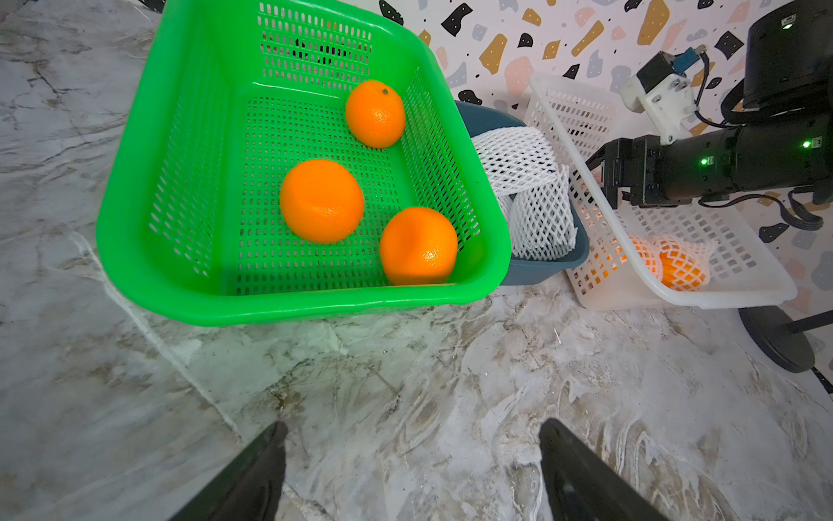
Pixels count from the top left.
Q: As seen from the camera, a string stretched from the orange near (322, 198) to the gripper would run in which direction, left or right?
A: Right
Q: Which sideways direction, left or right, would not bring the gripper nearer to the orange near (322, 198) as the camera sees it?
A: Right
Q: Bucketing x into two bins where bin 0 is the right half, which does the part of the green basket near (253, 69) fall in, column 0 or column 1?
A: Column 1
